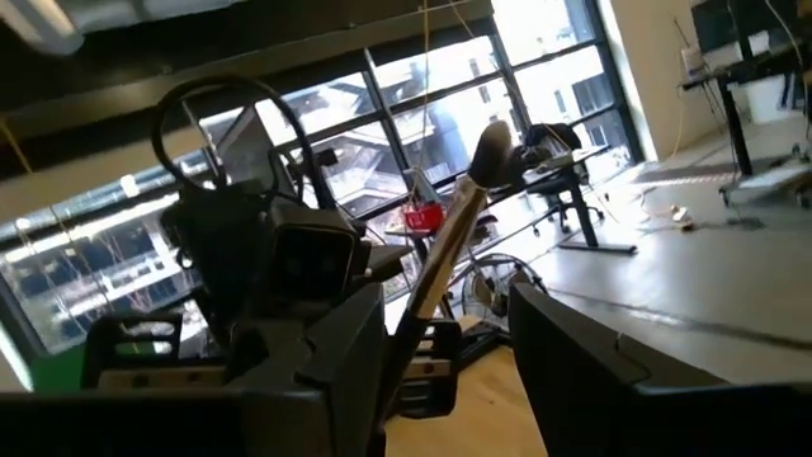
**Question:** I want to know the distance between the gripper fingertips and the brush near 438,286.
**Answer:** 6 mm

